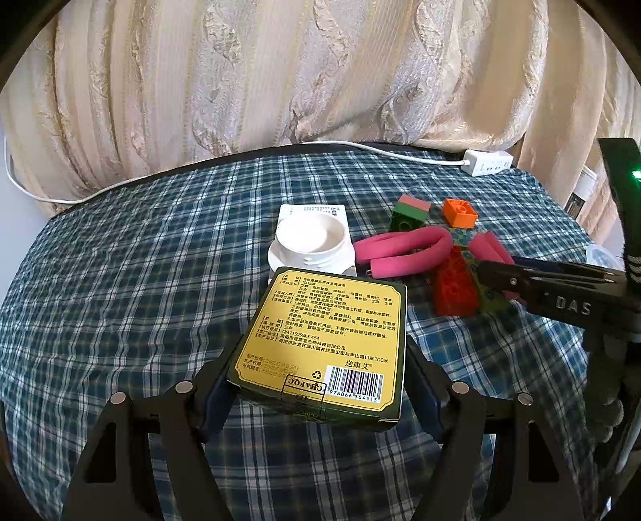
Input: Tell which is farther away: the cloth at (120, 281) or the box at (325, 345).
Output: the cloth
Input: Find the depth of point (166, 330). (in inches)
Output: about 6.3 inches
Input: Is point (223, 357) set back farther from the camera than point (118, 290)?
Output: no
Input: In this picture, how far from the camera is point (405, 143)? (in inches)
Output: about 15.6 inches
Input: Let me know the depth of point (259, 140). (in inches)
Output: about 15.0 inches
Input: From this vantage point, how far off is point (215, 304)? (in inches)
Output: about 7.0 inches
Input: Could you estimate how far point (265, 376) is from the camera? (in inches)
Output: about 3.2 inches
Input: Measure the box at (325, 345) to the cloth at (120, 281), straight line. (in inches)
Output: about 9.1 inches
